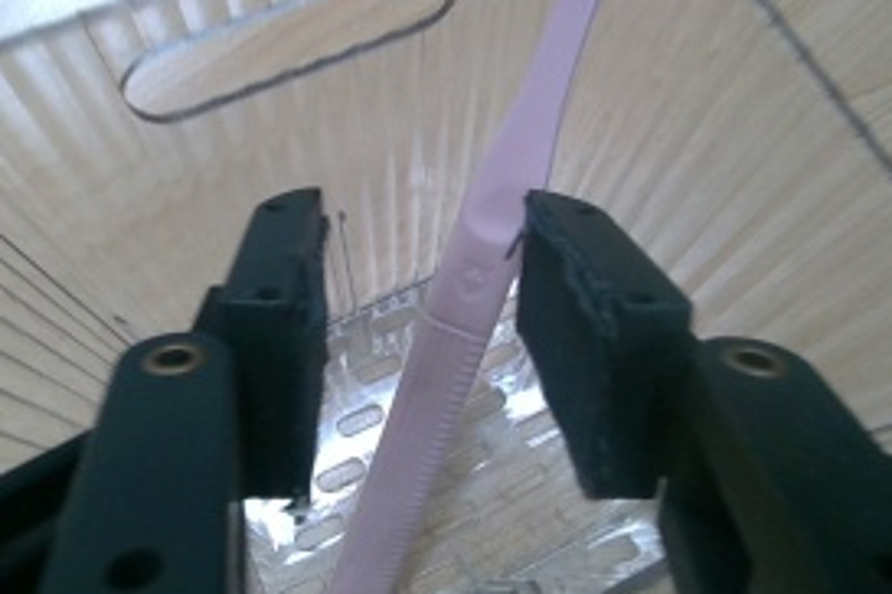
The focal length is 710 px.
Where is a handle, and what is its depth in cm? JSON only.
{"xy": [377, 8], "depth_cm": 24.5}
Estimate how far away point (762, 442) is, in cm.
6.2
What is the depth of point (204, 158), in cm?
11.8
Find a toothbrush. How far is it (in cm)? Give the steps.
Location: (478, 269)
Endpoints: (448, 245), (516, 270)
Size in pixels = sqrt((516 - 448)^2 + (270 - 245)^2) = 72 px
Real size: about 1.1 cm
Depth = focal length * real size / size in pixels = 710 * 1.1 / 72 = 10.8 cm
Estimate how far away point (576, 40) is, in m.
0.111
